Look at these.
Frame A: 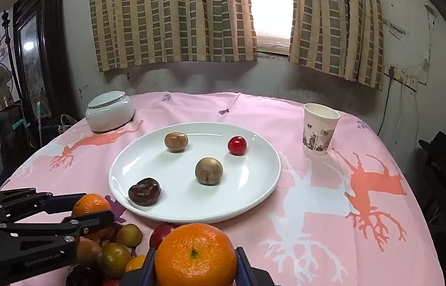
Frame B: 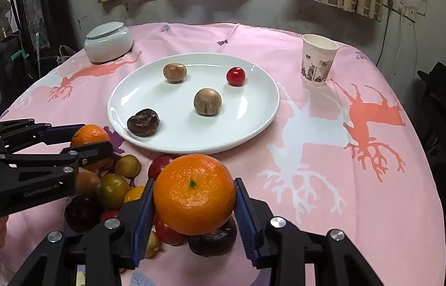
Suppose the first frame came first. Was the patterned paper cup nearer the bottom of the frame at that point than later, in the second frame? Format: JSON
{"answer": "yes"}

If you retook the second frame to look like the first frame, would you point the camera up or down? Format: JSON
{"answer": "up"}

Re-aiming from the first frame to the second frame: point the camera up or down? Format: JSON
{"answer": "down"}

